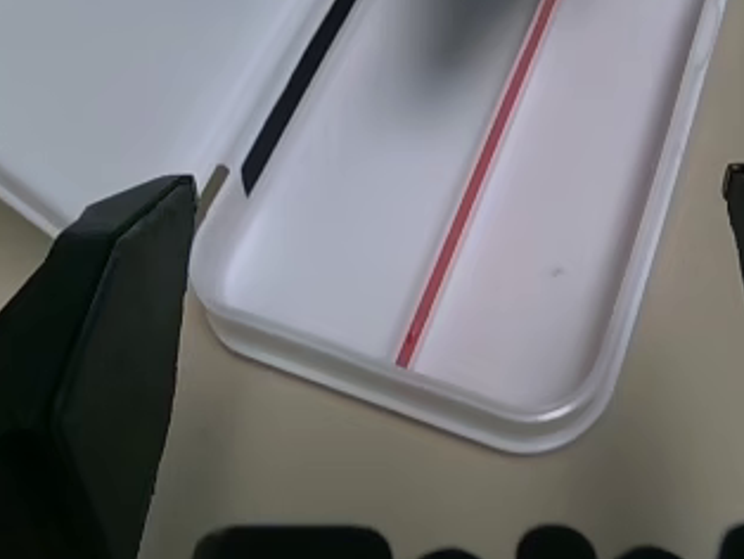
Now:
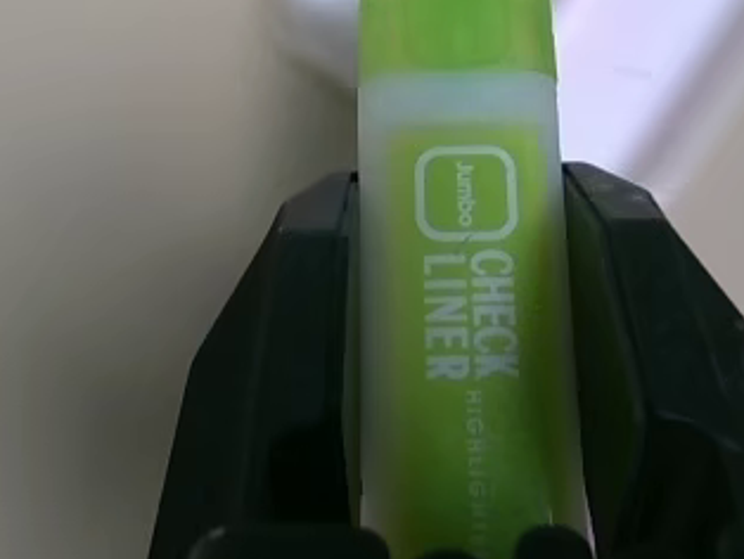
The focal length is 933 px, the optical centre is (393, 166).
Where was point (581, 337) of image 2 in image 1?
on the gripper
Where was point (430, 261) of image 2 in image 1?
hidden
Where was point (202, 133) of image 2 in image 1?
hidden
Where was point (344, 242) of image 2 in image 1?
on the gripper
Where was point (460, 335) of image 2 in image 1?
out of view
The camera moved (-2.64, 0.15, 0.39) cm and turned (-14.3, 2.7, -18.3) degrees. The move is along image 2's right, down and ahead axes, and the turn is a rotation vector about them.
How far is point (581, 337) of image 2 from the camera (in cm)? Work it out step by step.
In image 1: it moves with the camera, so can't triangulate
Estimated depth ≈ 10.3 cm
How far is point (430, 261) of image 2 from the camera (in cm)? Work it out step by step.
In image 1: hidden, so can't triangulate
Estimated depth ≈ 10.6 cm
